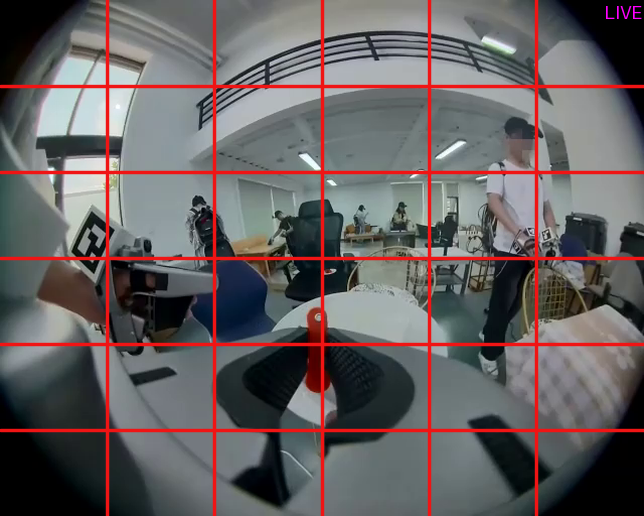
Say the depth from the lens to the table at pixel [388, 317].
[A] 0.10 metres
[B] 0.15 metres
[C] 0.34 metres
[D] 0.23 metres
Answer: C
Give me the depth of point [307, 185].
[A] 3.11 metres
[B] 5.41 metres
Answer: B
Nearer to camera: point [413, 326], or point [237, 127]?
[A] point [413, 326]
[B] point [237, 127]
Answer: A
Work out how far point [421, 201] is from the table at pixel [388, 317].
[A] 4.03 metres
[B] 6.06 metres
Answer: B
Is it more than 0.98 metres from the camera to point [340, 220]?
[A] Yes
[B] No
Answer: A
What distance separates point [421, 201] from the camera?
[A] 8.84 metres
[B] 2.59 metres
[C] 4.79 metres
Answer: C
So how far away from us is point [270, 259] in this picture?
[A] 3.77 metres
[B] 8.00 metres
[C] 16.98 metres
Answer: A
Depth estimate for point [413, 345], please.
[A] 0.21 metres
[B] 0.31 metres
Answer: B
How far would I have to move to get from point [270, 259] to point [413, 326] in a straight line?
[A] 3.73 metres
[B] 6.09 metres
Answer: A
